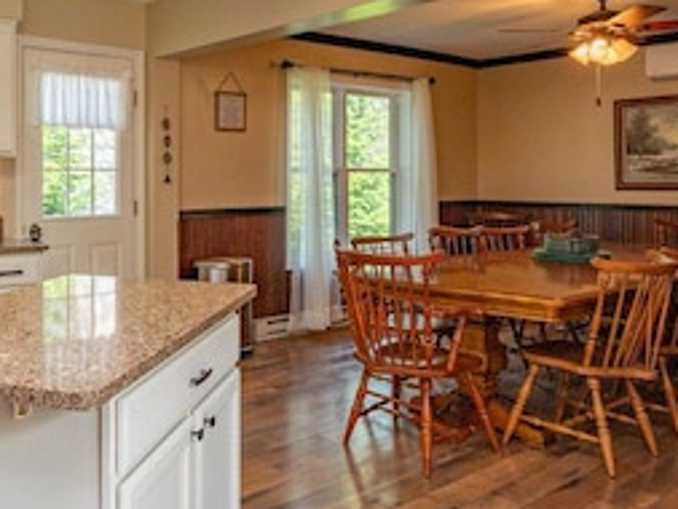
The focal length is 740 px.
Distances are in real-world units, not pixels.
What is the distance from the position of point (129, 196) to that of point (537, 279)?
2.42 metres

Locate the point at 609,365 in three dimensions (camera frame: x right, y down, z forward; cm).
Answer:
(107, 45, 360)

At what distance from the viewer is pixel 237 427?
7.60ft

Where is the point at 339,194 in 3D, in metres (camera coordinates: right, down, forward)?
(-0.05, -0.51, 6.31)

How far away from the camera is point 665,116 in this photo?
6.64m

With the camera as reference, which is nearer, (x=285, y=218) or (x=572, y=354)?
(x=572, y=354)

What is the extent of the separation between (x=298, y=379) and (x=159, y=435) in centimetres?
300

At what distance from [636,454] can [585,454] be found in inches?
8.3

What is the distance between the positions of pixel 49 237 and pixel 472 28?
3.57 metres

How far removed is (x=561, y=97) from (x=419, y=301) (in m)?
4.36

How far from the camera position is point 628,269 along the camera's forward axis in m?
3.49

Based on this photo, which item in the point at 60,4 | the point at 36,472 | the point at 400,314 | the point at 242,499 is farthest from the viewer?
the point at 60,4

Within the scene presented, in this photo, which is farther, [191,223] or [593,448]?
[191,223]

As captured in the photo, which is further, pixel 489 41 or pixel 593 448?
pixel 489 41

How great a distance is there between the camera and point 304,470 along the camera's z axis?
3.19m

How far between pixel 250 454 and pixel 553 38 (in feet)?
15.0

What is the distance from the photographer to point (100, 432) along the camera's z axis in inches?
53.1

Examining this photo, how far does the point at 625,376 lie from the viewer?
354 centimetres

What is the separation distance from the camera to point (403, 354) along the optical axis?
3509mm

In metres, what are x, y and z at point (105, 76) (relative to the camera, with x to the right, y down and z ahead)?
(-1.45, -1.12, 4.38)

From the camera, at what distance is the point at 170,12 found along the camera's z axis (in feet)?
14.7

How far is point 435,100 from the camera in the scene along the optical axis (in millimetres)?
7194

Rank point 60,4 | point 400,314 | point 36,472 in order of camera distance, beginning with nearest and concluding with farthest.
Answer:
point 36,472
point 400,314
point 60,4
